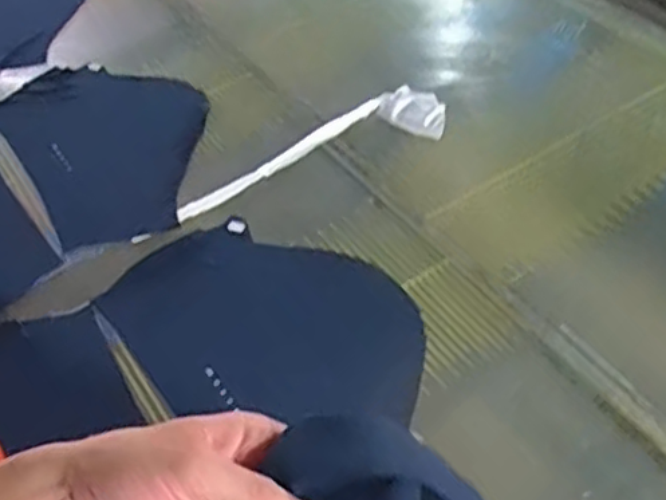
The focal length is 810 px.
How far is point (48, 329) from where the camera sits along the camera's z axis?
1003mm

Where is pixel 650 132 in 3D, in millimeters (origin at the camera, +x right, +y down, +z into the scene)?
(443, -164, 1129)

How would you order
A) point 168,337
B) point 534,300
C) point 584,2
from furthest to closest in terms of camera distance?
point 584,2, point 168,337, point 534,300

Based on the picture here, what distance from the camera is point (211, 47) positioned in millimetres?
1543

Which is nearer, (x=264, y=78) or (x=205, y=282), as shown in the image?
(x=205, y=282)

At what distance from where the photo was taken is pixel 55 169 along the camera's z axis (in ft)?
4.756

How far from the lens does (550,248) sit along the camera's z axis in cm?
98.7

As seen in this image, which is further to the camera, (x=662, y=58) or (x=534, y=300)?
(x=662, y=58)

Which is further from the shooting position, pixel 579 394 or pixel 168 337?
pixel 168 337

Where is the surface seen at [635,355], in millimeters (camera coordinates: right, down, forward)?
(324, 113, 865)

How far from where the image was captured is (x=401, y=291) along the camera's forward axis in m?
0.934

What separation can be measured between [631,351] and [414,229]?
0.290 m

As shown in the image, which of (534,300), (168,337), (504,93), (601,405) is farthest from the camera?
(504,93)

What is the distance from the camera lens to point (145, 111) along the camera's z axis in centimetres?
145.2

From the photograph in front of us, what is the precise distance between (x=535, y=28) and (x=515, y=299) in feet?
2.012

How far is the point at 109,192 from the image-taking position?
61.36 inches

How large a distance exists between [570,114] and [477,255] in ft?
1.113

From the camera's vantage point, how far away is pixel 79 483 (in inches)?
14.69

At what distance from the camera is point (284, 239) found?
1086 millimetres

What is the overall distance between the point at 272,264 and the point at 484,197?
290 mm

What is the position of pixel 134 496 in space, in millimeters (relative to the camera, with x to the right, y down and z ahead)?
(-90, 112, 368)

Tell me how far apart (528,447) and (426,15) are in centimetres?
97.0

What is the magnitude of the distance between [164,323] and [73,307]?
0.378 ft
